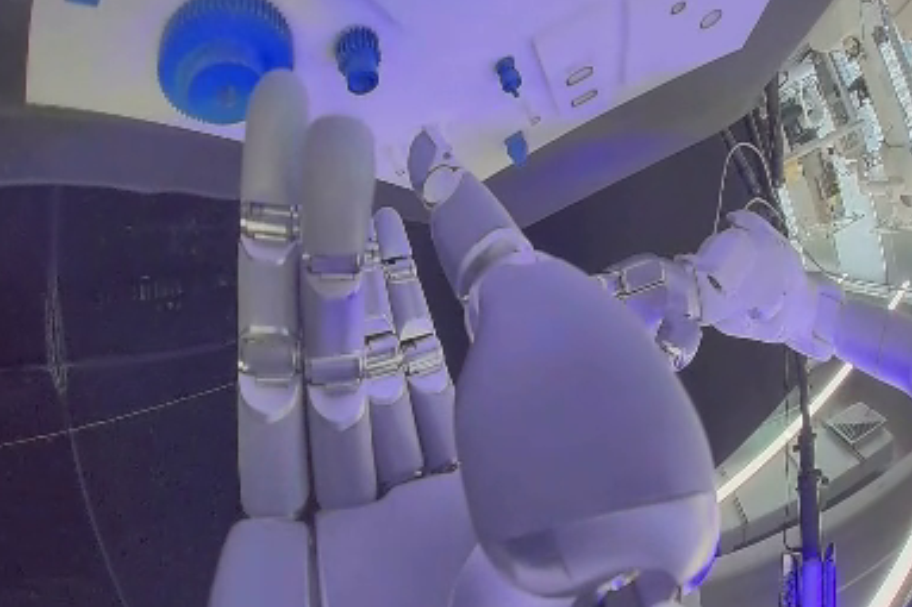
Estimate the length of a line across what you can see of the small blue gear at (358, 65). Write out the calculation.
Real span ≈ 2.7 cm
Edges: (358, 27), (358, 94)
Span in the image = 94 - 27 = 67 px
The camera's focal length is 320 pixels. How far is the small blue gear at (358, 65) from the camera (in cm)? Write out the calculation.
Distance from the camera = focal length × real span / span in the image = 320 × 2.7 / 67 = 12.9 cm
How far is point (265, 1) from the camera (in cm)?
9.1
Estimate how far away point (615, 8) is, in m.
0.170
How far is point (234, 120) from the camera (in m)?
0.111
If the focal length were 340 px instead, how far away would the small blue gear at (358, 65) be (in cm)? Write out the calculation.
Distance from the camera = focal length × real span / span in the image = 340 × 2.7 / 67 = 13.7 cm
